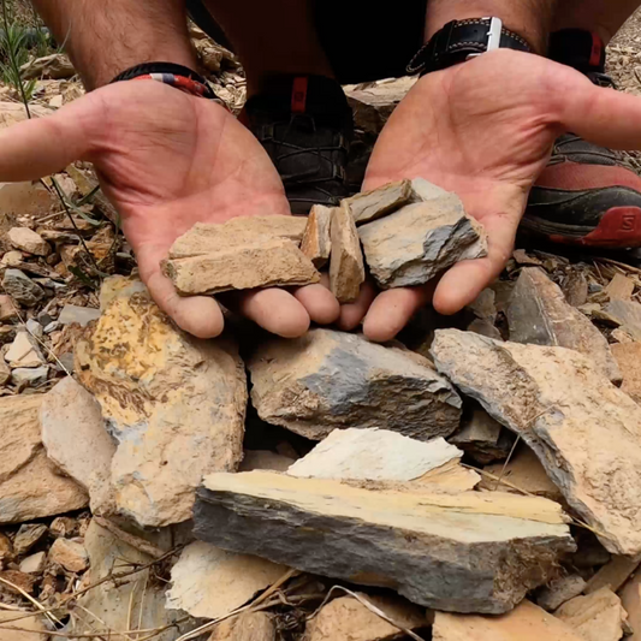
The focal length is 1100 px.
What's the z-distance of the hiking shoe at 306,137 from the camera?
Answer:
90.2cm
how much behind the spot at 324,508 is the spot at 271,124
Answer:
36.0cm
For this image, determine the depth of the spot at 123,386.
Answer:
64.1cm
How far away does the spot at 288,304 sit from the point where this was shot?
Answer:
65.3cm
